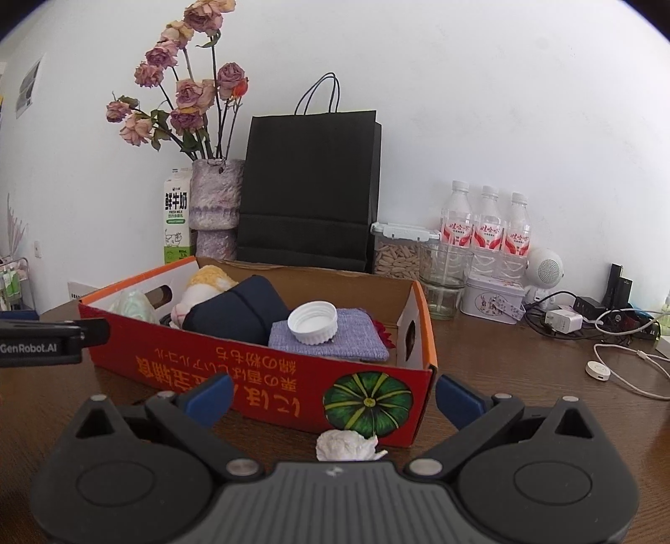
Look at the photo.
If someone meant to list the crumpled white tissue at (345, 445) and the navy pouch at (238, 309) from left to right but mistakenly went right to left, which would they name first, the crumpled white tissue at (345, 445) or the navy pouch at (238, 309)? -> the crumpled white tissue
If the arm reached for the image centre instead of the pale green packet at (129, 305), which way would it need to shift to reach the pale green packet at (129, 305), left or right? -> left
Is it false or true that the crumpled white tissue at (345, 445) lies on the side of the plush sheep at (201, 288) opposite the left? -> true
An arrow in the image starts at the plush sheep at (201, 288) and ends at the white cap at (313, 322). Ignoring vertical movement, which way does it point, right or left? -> right
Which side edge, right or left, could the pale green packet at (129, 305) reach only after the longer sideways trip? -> right
